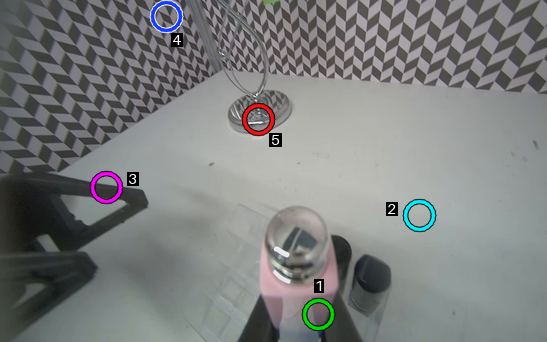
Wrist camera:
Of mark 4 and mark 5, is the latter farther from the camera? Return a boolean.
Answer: False
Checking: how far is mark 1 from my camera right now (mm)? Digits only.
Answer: 54
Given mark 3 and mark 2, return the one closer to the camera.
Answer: mark 3
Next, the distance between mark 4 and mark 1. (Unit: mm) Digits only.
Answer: 772
